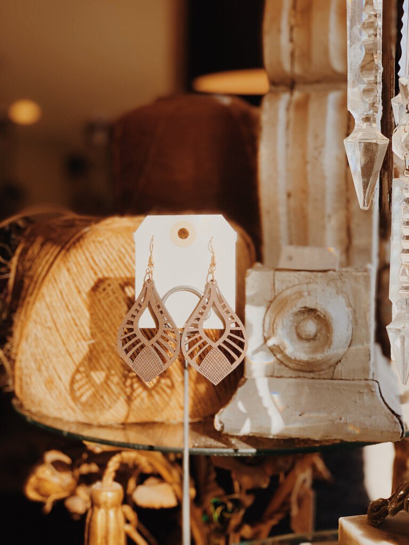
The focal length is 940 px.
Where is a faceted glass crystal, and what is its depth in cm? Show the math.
Location: (365, 161)
Endpoints: (364, 209), (366, 129)
Apparent size = √((366 - 364)² + (209 - 129)²) = 80 px
Actual size ≈ 4.2 cm
Distance from the camera = focal length × actual size / apparent size = 940 × 4.2 / 80 = 49.4 cm
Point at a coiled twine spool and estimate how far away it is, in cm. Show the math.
Location: (87, 323)
Endpoints: (28, 230), (157, 419)
Apparent size = √((157 - 28)² + (419 - 230)²) = 229 px
Actual size ≈ 14.9 cm
Distance from the camera = focal length × actual size / apparent size = 940 × 14.9 / 229 = 61.2 cm
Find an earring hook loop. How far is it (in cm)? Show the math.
Location: (150, 263)
Endpoints: (148, 281), (153, 234)
Apparent size = √((153 - 148)² + (281 - 234)²) = 47 px
Actual size ≈ 2.5 cm
Distance from the camera = focal length × actual size / apparent size = 940 × 2.5 / 47 = 50.0 cm
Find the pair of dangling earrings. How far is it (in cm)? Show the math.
Location: (191, 333)
Endpoints: (118, 330), (246, 337)
Apparent size = √((246 - 118)² + (337 - 330)²) = 128 px
Actual size ≈ 6.9 cm
Distance from the camera = focal length × actual size / apparent size = 940 × 6.9 / 128 = 50.7 cm
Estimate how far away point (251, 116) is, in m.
0.761
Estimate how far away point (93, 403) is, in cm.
60.3
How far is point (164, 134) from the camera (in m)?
0.748
